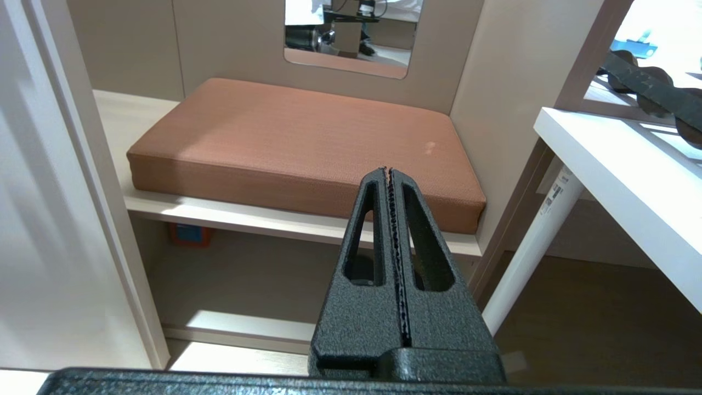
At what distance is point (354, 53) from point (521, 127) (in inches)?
21.06

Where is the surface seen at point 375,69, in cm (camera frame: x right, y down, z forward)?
(6.7, -36.1, 98.0)

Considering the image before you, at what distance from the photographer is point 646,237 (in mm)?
310

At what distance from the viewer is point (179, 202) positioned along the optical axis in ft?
2.22

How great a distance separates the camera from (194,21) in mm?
906

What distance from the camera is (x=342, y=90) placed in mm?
1009

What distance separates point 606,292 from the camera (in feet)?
3.91

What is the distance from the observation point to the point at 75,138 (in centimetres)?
47.0

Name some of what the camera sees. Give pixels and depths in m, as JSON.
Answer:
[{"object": "brown cushion", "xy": [307, 142], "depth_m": 0.750}]

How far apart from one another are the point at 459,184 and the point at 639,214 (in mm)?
393

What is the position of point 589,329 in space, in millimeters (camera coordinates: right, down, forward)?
(731, 397, 1077)

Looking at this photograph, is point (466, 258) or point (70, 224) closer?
point (70, 224)

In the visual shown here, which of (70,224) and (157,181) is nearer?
(70,224)

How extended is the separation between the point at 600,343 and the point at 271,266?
1002mm

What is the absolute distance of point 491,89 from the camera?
2.415 feet

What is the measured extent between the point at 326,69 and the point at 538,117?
0.62 m

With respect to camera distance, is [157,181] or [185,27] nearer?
[157,181]

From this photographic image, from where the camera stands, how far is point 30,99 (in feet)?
1.43
